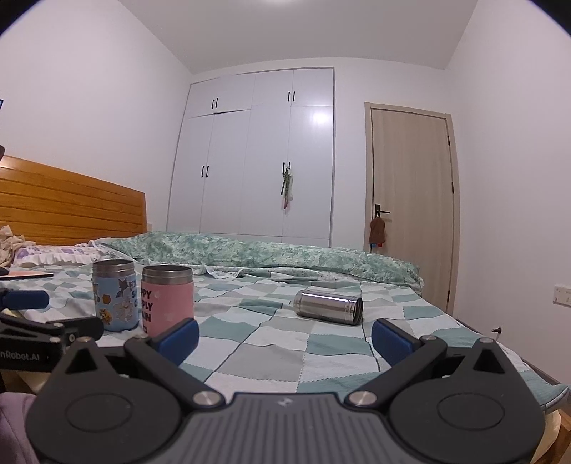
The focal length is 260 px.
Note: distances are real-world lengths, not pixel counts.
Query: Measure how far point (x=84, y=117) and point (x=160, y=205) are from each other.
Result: 1.2 meters
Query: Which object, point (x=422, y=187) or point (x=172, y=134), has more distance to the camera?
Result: point (x=172, y=134)
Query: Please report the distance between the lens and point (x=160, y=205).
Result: 2.4 meters
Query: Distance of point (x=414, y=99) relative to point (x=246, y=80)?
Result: 1.7 meters
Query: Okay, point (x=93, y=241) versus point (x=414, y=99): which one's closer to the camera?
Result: point (x=93, y=241)
